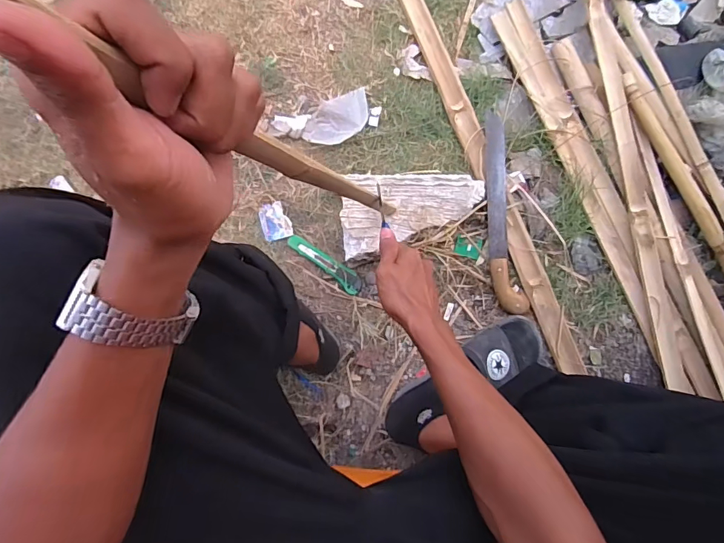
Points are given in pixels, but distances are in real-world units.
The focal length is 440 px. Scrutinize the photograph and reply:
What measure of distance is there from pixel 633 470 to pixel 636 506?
26 mm

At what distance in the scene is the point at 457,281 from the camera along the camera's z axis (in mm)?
703

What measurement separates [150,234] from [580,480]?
37.2 centimetres

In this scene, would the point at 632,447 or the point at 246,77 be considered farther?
the point at 632,447

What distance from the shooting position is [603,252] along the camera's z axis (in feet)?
2.17

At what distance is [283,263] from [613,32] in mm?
676

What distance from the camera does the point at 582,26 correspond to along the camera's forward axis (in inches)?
27.96

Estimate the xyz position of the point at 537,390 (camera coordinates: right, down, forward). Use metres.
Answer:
(0.203, 0.136, 0.478)

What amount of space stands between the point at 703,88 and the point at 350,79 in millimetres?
599

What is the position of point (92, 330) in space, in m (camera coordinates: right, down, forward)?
(-0.121, 0.027, 0.218)

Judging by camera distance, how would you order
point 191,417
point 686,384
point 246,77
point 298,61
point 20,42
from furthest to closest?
point 298,61, point 686,384, point 191,417, point 246,77, point 20,42

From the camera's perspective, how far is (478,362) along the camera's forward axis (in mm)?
613

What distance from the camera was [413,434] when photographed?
57.7 cm

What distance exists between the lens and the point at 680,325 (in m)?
0.62

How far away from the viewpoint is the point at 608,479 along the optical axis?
1.106 feet

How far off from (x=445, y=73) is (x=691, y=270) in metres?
0.52

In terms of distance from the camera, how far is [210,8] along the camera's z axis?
31.25 inches

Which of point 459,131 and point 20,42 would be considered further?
point 459,131

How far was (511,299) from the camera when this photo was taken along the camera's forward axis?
66.5cm

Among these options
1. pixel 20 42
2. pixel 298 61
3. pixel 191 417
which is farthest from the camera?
pixel 298 61

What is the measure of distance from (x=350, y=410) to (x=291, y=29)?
0.66 m

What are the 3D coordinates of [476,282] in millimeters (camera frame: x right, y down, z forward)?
(191, 18, 696)

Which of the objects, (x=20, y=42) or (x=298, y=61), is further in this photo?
(x=298, y=61)
